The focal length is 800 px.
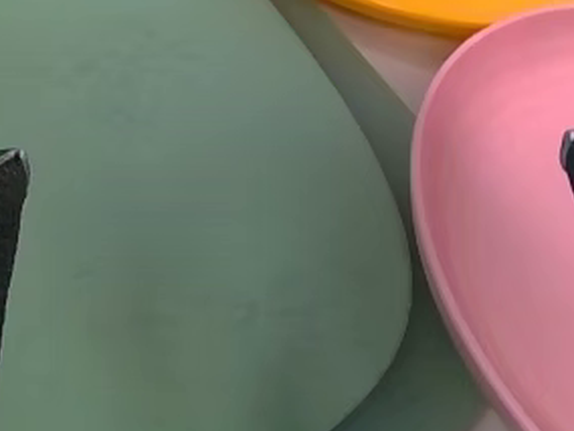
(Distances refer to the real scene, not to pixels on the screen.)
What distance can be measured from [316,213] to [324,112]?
0.040 meters

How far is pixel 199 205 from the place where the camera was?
0.720ft

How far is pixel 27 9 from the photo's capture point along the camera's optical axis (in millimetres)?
255

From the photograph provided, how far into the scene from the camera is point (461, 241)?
8.47 inches

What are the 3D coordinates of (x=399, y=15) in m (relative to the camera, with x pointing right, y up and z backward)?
(0.037, 0.066, -0.260)

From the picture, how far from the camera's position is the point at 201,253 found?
0.210 metres

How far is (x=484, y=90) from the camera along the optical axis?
0.801 feet

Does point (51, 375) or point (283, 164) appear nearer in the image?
point (51, 375)

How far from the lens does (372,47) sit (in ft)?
0.892

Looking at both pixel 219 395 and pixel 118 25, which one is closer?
pixel 219 395

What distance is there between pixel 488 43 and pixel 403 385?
0.355ft

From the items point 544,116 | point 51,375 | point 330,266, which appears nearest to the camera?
point 51,375

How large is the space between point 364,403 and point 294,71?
112 mm

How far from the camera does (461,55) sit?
0.234 metres

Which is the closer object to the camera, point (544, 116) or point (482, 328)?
point (482, 328)

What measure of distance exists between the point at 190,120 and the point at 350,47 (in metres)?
0.066

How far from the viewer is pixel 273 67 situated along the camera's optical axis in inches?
10.15

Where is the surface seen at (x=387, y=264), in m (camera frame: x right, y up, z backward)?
(0.026, -0.012, -0.216)

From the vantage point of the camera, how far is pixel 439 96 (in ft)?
0.742

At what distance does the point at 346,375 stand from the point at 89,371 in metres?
0.060

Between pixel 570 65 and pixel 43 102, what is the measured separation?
0.167 meters

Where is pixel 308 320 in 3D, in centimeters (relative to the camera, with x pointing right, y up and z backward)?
(0.5, -2.5, -20.2)

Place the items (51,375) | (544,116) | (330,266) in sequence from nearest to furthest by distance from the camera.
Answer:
(51,375), (330,266), (544,116)
